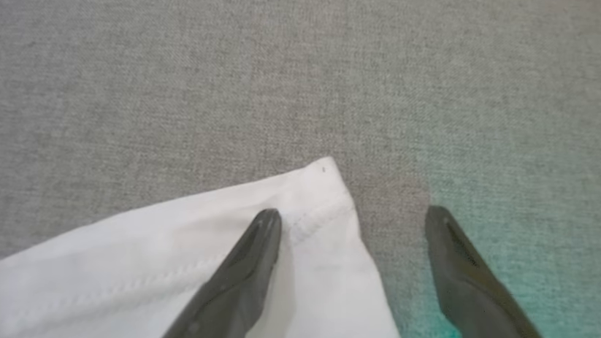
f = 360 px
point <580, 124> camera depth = 4 inches
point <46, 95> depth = 5 inches
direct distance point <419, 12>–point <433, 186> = 3 inches
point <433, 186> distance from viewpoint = 4 inches
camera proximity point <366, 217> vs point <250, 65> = Point <366, 217>
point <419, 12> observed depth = 5 inches
